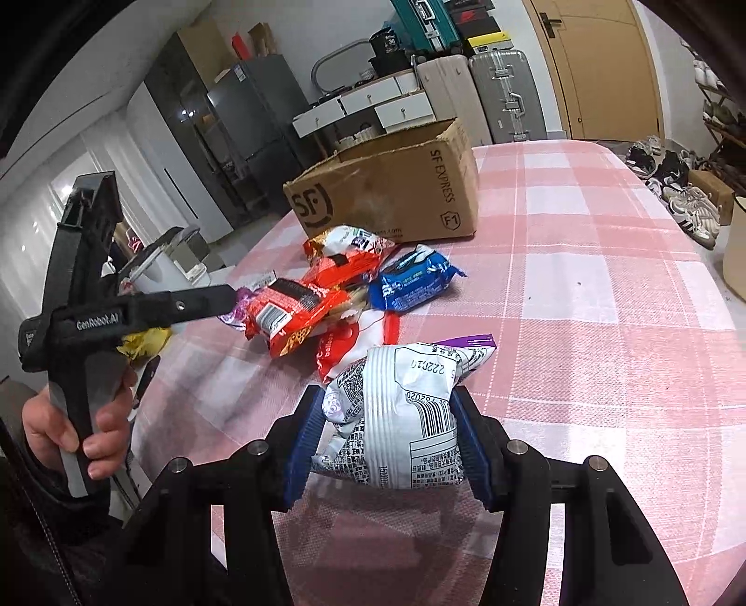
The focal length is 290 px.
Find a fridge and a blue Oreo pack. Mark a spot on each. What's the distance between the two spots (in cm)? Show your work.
Fridge: pixel (257, 99), depth ≈ 178.1 cm
Blue Oreo pack: pixel (423, 272), depth ≈ 23.5 cm
Gap in the image plane ≈ 227.1 cm
Depth gap = 178.1 - 23.5 = 154.6 cm
Distance = √(gap in the image plane² + depth gap²) = √(227.1² + 154.6²) = 274.7 cm
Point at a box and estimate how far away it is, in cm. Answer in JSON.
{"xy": [405, 186], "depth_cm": 27.5}
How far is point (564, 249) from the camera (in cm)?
23.1
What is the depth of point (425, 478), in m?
0.094
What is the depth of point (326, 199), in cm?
32.0
